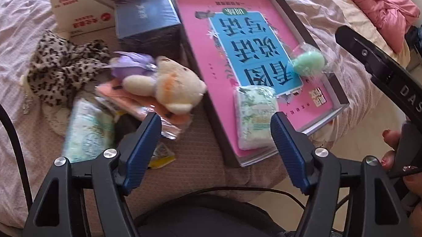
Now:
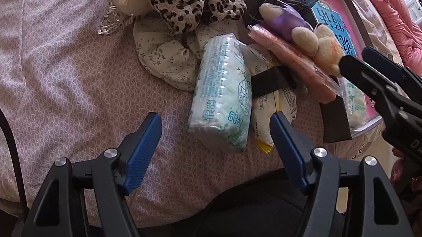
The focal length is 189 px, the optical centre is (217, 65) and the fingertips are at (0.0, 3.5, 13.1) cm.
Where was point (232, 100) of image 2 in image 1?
[77, 150]
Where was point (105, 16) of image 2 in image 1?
[25, 101]
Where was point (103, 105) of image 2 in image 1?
[37, 156]
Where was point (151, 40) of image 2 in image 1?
[51, 111]
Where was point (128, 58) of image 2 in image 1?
[45, 124]
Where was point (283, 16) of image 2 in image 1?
[115, 71]
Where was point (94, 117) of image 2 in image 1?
[35, 164]
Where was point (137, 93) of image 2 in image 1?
[52, 146]
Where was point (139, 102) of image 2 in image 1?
[54, 152]
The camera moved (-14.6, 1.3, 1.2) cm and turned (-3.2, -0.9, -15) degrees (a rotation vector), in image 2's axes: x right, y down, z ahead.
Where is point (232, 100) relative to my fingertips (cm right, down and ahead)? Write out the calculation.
In image 1: (77, 150)
Lens distortion: too large to triangulate
Estimated depth ~ 11.3 cm
Right of the camera = (x - centre x) * depth / focal length = (232 - 217) * 11.3 / 189 = 0.9 cm
Down from the camera = (y - centre y) * depth / focal length = (100 - 65) * 11.3 / 189 = 2.1 cm
From the fingertips = (right, down, depth) - fingertips = (0.9, 2.1, 11.3) - (0.0, 3.5, 13.1) = (0.9, -1.4, -1.8) cm
Between the fingers? maybe
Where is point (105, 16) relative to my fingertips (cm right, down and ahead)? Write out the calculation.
In image 1: (25, 101)
Lens distortion: too large to triangulate
Estimated depth ~ 12.6 cm
Right of the camera ~ -8.8 cm
Down from the camera ~ -3.9 cm
From the fingertips = (right, down, depth) - fingertips = (-8.8, -3.9, 12.6) - (0.0, 3.5, 13.1) = (-8.8, -7.4, -0.5) cm
Between the fingers? no
